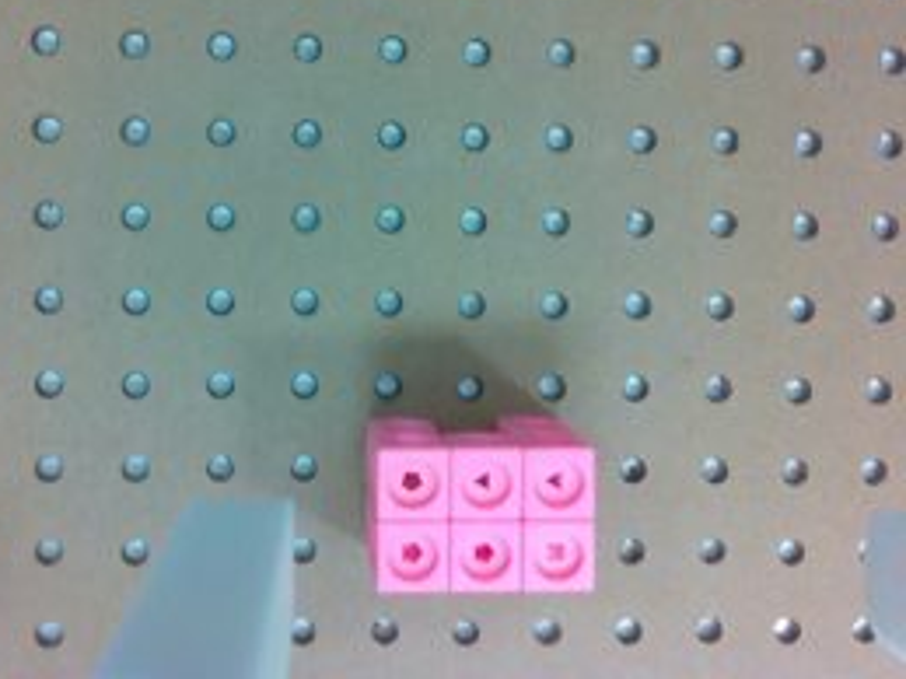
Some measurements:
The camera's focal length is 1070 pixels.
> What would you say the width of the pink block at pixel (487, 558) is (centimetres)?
Roughly 1.7 centimetres.
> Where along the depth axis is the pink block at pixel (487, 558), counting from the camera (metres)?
Roughly 0.277 metres.
